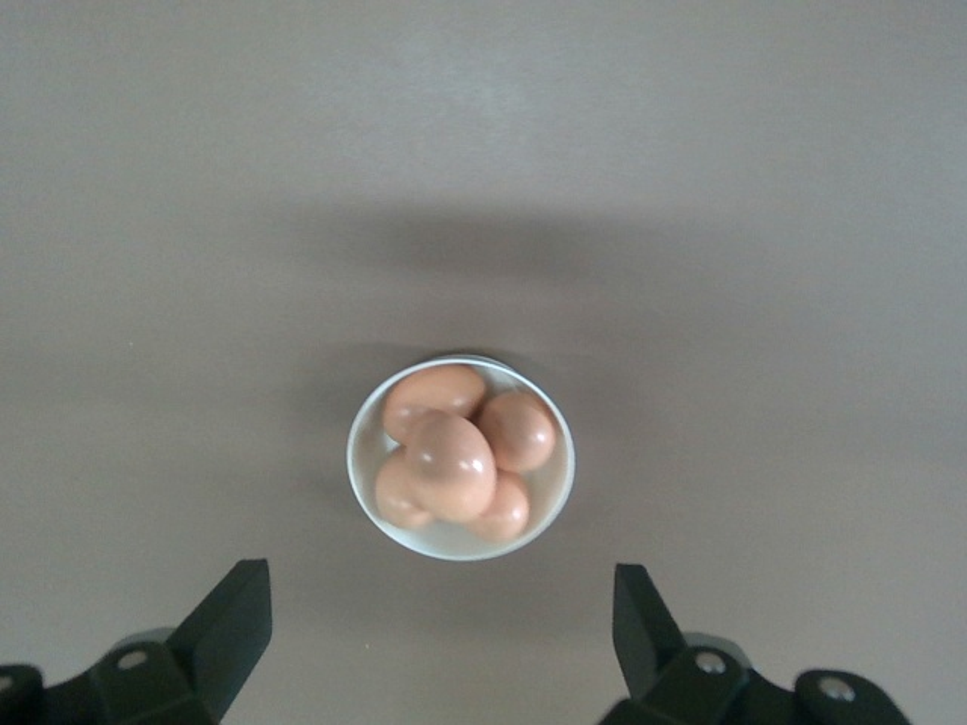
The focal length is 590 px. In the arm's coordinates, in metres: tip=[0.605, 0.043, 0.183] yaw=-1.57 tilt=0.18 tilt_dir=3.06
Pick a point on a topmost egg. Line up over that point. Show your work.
Topmost egg: pixel (451, 388)
Where the gripper would land: (467, 393)
Offset right in the picture ≈ -0.009 m
Offset up in the picture ≈ 0.003 m
Picture right, in the arm's axes = (cos(yaw), sin(yaw)) = (cos(-1.57), sin(-1.57)) = (0.001, -1.000)
Picture up, in the arm's axes = (-sin(yaw), cos(yaw)) = (1.000, 0.001)
Move = offset right × picture right + offset up × picture up = -0.009 × (0.001, -1.000) + 0.003 × (1.000, 0.001) = (0.003, 0.009) m
Target = tip + move = (0.605, 0.043) + (0.003, 0.009) = (0.608, 0.052) m
Length of the move = √(0.003² + 0.009²) = 0.009 m
Lined up to begin with (within 0.02 m)? 0.009 < 0.02, so yes
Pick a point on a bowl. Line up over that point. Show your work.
Bowl: pixel (441, 539)
Where the gripper would land: (467, 393)
Offset right in the picture ≈ -0.016 m
Offset up in the picture ≈ -0.088 m
Picture right, in the arm's axes = (cos(yaw), sin(yaw)) = (cos(-1.57), sin(-1.57)) = (0.001, -1.000)
Picture up, in the arm's axes = (-sin(yaw), cos(yaw)) = (1.000, 0.001)
Move = offset right × picture right + offset up × picture up = -0.016 × (0.001, -1.000) + (-0.088) × (1.000, 0.001) = (-0.088, 0.016) m
Target = tip + move = (0.605, 0.043) + (-0.088, 0.016) = (0.517, 0.059) m
Length of the move = √((-0.088)² + 0.016²) = 0.089 m
Lined up to begin with (within 0.02 m)? 0.089 ≥ 0.02, so no
